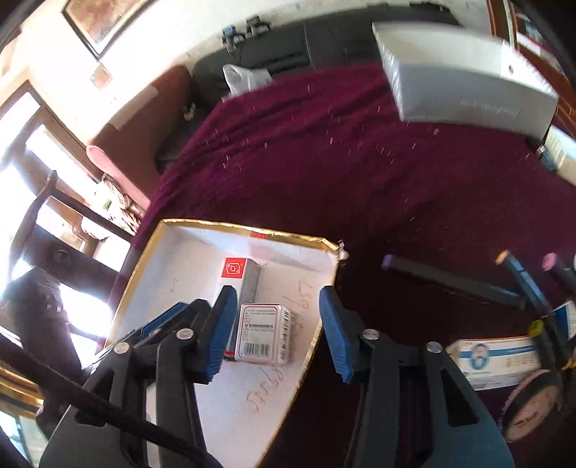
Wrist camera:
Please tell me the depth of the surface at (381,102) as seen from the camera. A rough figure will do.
27 cm
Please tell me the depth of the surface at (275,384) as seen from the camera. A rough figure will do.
15 cm
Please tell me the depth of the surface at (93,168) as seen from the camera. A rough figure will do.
214 cm
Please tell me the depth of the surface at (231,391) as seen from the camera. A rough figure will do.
16 cm
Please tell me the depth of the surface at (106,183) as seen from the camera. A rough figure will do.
103 cm
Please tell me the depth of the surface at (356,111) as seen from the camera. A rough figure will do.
28 cm
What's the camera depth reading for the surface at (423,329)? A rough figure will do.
13 cm
